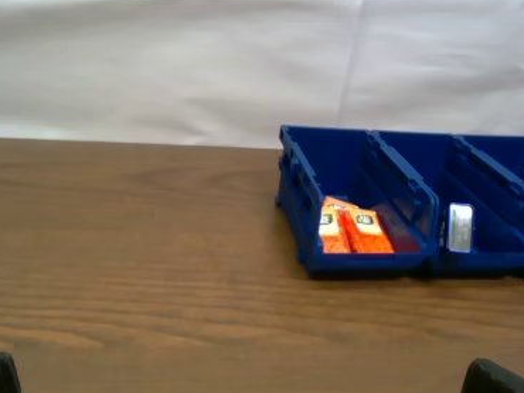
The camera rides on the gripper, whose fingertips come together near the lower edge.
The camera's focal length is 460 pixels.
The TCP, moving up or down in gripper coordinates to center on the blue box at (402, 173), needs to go 72 millimeters down.
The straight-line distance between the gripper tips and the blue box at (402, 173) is 349 millimeters.
